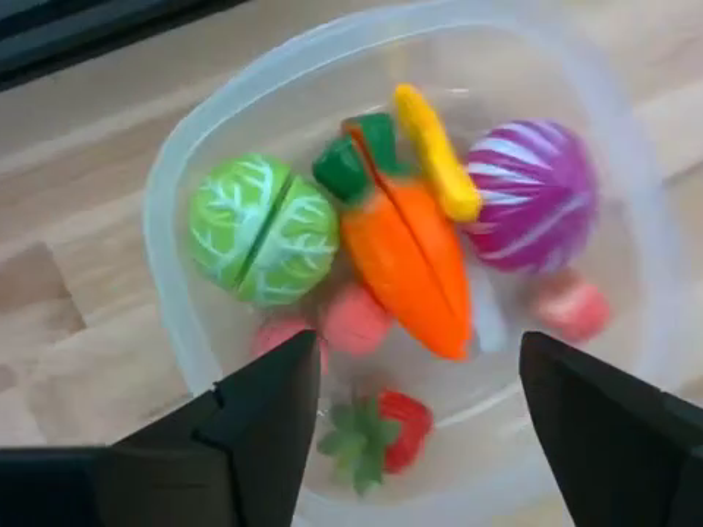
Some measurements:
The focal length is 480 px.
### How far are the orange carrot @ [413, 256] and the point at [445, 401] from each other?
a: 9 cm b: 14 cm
a: 9 cm

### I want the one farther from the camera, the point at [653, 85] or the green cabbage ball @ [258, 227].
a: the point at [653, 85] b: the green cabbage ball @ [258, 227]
a: the point at [653, 85]

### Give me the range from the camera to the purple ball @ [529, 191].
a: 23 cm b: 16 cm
b: 16 cm

